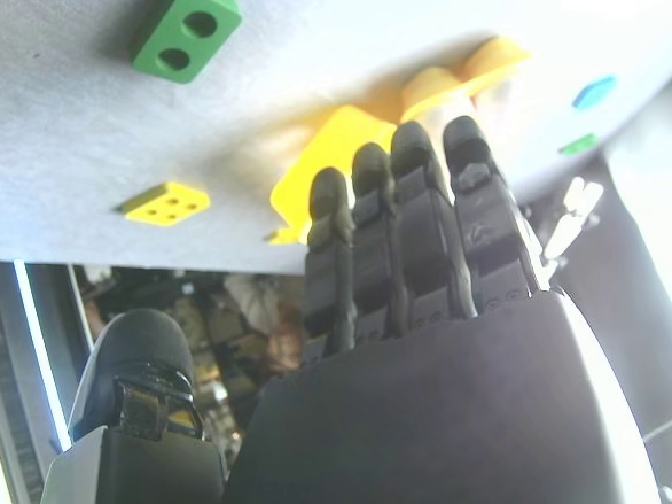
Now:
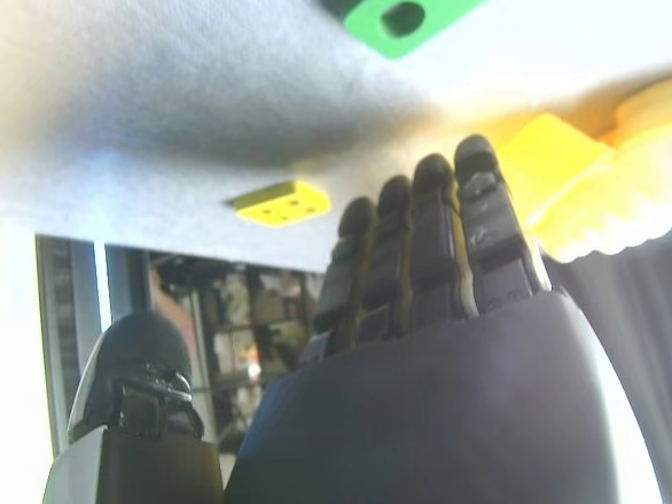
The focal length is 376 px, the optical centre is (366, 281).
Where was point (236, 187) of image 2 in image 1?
[119, 194]
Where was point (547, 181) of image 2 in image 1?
[349, 155]
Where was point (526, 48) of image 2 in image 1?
[293, 61]
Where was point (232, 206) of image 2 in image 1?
[121, 211]
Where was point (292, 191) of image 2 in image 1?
[166, 191]
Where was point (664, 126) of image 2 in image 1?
[424, 102]
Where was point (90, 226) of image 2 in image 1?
[1, 246]
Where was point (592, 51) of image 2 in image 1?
[347, 56]
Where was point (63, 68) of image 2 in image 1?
out of view
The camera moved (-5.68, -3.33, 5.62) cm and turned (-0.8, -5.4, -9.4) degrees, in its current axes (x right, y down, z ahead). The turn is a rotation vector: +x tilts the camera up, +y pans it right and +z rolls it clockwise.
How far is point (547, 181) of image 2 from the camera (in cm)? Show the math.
In image 1: (349, 155)
Lens distortion: small
Without the rotation = (349, 155) rotated by (0.8, 5.4, 9.4) degrees = (406, 151)
Parallax in x = 406 - 547 = -141 px
Pixels from centre = 406 - 366 = 40 px
Depth = (focal length × move right - pixels from centre × move ahead) / parallax = (376 × (-5.68) - 40 × 5.62) / (-141) = (-2135.68 - 224.8) / (-141) = -2360.48 / (-141) = 16.7 cm
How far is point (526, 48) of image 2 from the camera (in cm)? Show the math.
In image 1: (293, 61)
Lens distortion: small
Without the rotation = (293, 61) rotated by (0.8, 5.4, 9.4) degrees = (366, 50)
Parallax in x = 366 - 526 = -160 px
Pixels from centre = 366 - 366 = 0 px
Depth = (focal length × move right - pixels from centre × move ahead) / parallax = (376 × (-5.68) - 0 × 5.62) / (-160) = (-2135.68 - 0) / (-160) = -2135.68 / (-160) = 13.3 cm
